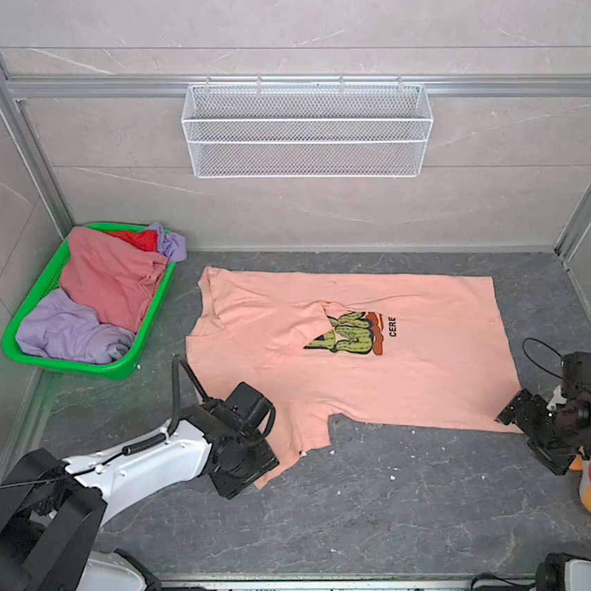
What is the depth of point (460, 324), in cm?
109.5
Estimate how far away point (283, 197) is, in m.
1.15
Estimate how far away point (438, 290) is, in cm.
116.0
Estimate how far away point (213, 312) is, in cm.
110.4
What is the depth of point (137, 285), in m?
1.04
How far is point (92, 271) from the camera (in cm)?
107.7
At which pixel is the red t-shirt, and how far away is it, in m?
(148, 240), 1.077 m
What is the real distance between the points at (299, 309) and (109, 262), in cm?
41.2
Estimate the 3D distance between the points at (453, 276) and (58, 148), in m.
0.91
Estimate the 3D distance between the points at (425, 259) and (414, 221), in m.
0.09
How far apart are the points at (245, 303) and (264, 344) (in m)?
0.12
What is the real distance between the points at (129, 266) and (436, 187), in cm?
67.8
